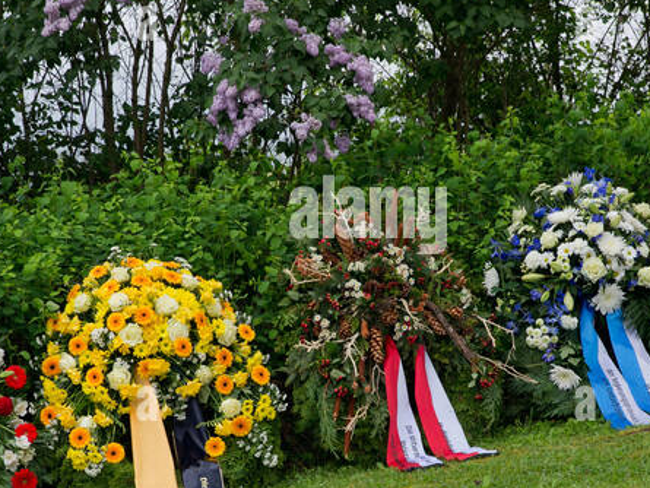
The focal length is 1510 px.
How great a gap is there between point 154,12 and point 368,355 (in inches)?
214

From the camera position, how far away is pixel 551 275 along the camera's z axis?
939cm

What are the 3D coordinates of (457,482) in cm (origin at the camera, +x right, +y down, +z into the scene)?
(70, 125, 790)

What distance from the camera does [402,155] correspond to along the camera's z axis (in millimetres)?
10728

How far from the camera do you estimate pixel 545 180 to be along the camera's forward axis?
10.3 m

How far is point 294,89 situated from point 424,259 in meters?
2.74

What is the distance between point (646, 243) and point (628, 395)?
3.22 ft

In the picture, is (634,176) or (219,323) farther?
(634,176)

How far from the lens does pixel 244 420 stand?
8.34m

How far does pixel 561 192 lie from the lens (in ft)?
31.7

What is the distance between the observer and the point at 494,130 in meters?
14.4

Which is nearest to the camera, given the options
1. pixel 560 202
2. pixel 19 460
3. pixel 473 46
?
pixel 19 460

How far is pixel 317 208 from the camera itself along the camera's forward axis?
9.30 m

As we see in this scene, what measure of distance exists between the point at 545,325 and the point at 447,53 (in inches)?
197

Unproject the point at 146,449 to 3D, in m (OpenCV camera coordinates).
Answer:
(-0.95, 1.10, 8.13)

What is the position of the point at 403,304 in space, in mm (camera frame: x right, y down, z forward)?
(465, 357, 8867)

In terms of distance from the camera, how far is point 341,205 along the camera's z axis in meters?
9.45

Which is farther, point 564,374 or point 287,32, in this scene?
point 287,32

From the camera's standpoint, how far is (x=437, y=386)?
8.93 m

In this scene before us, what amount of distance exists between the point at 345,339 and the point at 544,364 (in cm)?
143

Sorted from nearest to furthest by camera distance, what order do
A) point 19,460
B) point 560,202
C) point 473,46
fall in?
1. point 19,460
2. point 560,202
3. point 473,46

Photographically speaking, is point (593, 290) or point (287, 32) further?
point (287, 32)

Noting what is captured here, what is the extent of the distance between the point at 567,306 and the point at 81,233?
300cm
